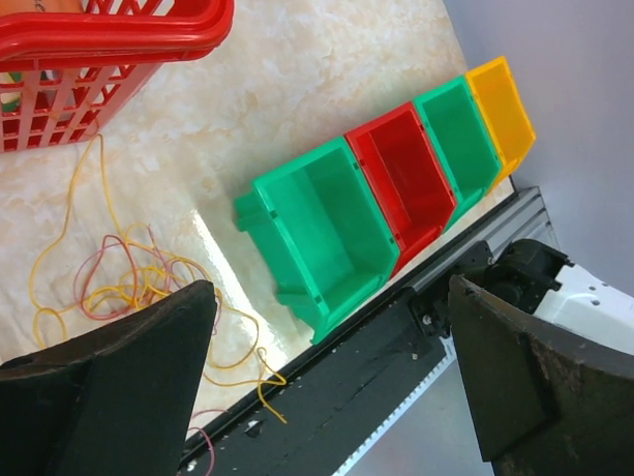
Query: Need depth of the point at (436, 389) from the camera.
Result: 55.2 centimetres
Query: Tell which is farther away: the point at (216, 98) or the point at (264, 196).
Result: the point at (216, 98)
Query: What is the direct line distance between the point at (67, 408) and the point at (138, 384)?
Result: 2.5 centimetres
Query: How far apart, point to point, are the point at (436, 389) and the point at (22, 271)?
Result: 49.5 centimetres
